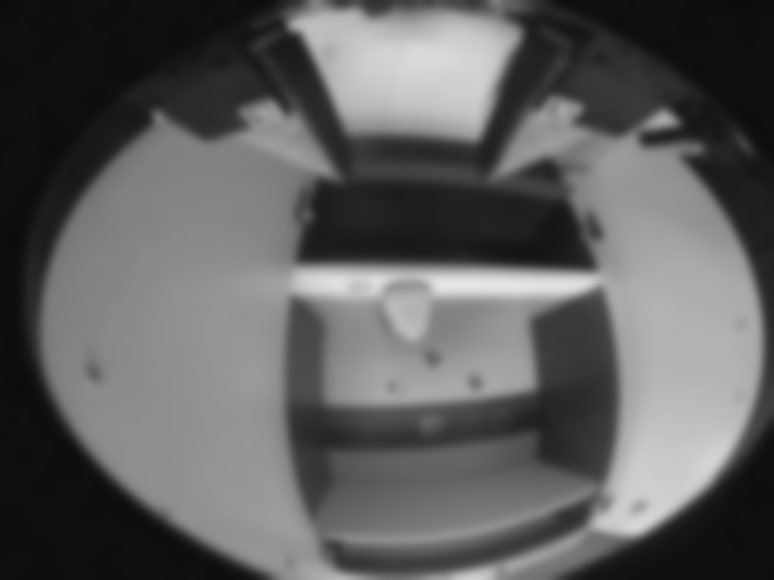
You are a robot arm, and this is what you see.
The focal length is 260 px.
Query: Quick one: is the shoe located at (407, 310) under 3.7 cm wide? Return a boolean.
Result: False
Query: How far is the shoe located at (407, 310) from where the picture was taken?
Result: 28.3 cm
